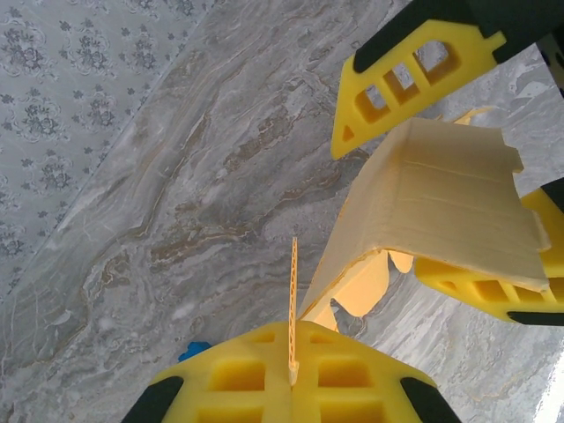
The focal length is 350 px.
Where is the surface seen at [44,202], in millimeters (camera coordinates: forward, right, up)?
(507, -358, 15)

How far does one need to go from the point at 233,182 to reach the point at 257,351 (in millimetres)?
409

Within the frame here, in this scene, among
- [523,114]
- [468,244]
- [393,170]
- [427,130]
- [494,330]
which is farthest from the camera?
[523,114]

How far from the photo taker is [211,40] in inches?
22.41

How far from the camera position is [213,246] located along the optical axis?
44.7 cm

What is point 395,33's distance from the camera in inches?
3.66

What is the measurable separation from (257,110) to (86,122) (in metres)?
0.257

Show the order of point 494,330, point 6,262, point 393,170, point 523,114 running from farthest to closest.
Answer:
point 6,262, point 523,114, point 494,330, point 393,170

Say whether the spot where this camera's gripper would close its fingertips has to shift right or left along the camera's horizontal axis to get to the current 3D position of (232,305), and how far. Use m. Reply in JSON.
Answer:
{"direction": "left", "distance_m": 0.066}

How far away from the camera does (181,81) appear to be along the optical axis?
1.822 feet

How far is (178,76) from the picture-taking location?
0.561 m

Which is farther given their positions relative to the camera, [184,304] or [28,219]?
[28,219]

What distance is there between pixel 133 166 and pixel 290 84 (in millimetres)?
266

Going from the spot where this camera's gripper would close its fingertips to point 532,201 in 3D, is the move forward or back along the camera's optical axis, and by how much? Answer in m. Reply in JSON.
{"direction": "forward", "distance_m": 0.042}

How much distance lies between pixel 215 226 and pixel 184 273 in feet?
0.238

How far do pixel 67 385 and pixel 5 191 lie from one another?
26.7 cm

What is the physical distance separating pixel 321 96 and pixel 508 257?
0.433 m

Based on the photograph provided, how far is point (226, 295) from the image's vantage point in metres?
0.422

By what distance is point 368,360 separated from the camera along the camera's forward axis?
0.069 m

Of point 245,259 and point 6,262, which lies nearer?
point 245,259

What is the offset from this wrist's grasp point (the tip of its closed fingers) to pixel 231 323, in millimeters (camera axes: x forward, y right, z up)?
(317, -66, -98)

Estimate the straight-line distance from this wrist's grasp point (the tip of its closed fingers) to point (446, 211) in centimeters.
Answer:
5.8

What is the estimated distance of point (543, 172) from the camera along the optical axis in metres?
0.381

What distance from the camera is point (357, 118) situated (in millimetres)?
114

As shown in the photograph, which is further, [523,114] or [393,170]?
[523,114]

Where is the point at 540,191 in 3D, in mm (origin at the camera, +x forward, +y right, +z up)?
(138, 103, 8)

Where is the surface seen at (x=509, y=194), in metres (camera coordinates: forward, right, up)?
(0.110, 0.072, 0.006)
